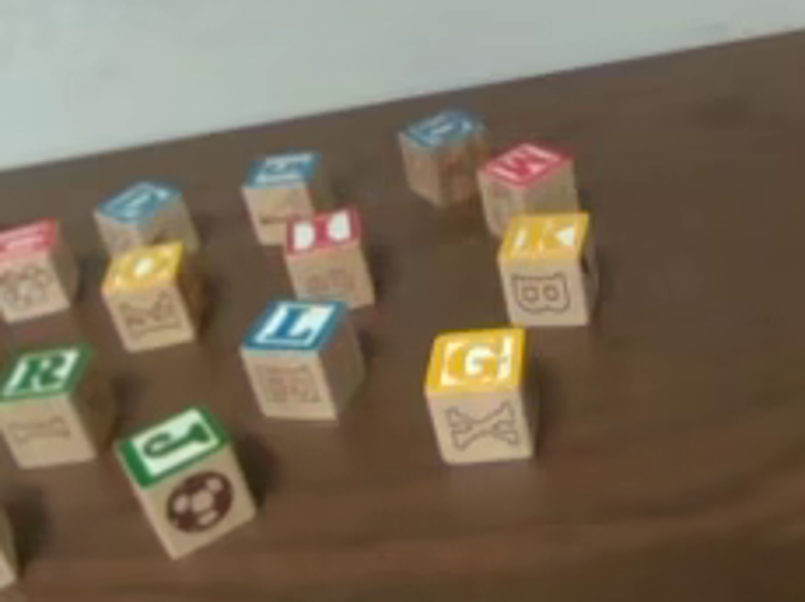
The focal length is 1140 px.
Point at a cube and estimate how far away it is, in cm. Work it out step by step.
Pixel: (183, 470)
Edges: (162, 425), (218, 538)
Apparent size = sqrt((218 - 162)^2 + (538 - 425)^2) = 126 px
Real size: about 3.9 cm
Depth = focal length * real size / apparent size = 1140 * 3.9 / 126 = 35.3 cm
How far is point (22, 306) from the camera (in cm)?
48.7
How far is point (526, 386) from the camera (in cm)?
35.0
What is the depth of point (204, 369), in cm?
43.4
